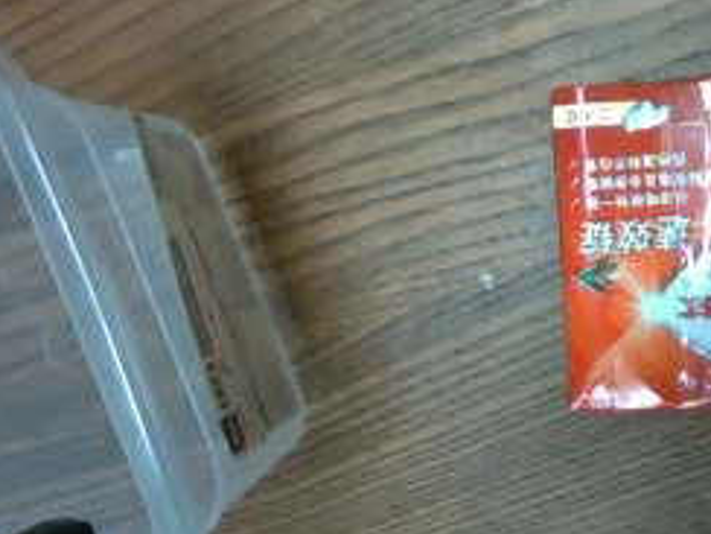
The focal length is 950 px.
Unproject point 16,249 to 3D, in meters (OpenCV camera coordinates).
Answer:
(-0.107, -0.006, 0.332)

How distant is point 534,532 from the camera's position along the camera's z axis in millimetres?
286

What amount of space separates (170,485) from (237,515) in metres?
0.114

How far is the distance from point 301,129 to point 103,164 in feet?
0.262

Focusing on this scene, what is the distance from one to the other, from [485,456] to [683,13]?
0.144 m

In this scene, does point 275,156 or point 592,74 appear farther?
point 275,156

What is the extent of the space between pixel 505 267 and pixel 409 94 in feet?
0.194

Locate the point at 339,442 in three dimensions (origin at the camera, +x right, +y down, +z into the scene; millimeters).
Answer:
(-3, 54, 304)

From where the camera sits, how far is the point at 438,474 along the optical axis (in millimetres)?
294

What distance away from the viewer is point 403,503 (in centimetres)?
29.9

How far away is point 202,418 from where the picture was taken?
9.10 inches

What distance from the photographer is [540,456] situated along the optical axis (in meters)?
0.283

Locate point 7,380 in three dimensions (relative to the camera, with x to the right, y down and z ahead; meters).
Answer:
(-0.111, 0.037, 0.338)

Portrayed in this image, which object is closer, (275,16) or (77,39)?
(275,16)

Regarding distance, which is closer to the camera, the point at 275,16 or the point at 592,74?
the point at 592,74

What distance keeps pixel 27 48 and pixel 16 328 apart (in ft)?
0.297

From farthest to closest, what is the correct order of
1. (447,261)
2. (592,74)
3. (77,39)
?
(77,39), (447,261), (592,74)

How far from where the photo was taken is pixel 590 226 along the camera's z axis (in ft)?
0.786

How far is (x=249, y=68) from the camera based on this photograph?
0.983ft

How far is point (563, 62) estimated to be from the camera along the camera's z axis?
268 millimetres

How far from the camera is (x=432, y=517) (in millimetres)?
296

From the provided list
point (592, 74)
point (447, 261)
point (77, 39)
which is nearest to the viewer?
point (592, 74)

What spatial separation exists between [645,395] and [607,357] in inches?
0.56
